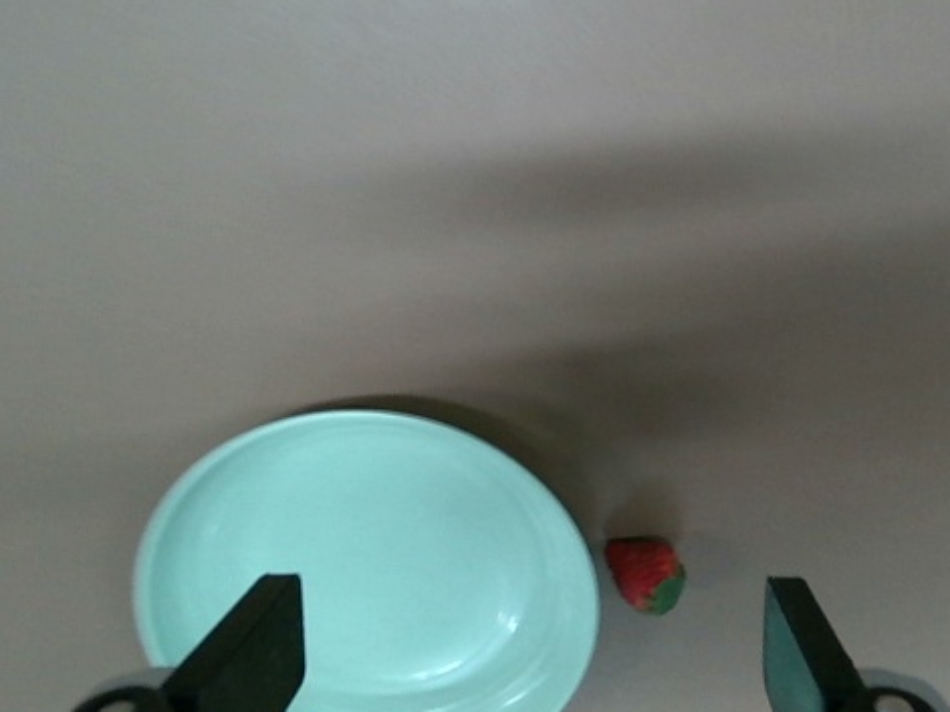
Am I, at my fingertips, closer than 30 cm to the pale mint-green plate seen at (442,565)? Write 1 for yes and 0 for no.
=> 1
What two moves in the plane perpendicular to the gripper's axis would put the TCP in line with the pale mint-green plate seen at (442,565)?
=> Move 5.7 cm to the left and 8.1 cm down.
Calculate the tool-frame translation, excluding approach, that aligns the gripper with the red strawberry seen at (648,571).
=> To center the red strawberry seen at (648,571) on the tool axis, the gripper moves 3.7 cm to the right and 7.1 cm down.
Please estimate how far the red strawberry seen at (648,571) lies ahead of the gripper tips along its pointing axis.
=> 16.8 cm from the fingertips.
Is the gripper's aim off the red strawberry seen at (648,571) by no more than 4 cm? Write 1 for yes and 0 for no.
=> 0
